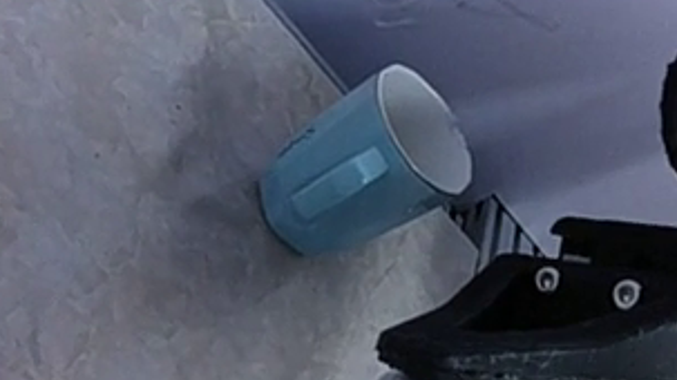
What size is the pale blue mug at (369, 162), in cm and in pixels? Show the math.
Actual span ≈ 12.8 cm
Endpoints: (268, 224), (450, 114)
Span in the image = √((450 - 268)² + (224 - 114)²) = 213 px
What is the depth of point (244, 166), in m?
0.483
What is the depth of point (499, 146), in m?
0.719
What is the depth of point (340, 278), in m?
0.500
